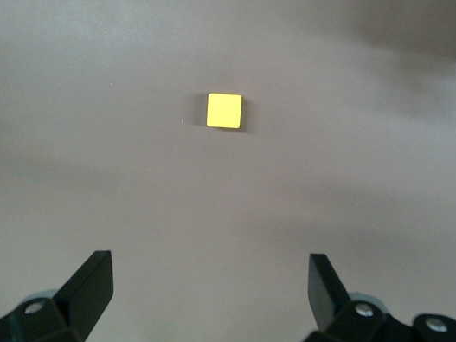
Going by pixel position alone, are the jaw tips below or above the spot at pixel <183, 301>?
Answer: above
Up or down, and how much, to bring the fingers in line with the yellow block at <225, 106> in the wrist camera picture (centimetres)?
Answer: up: 7.0 cm
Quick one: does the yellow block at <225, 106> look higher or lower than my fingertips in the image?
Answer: higher
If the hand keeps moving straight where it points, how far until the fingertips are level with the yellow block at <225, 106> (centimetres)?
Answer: 35.0 cm
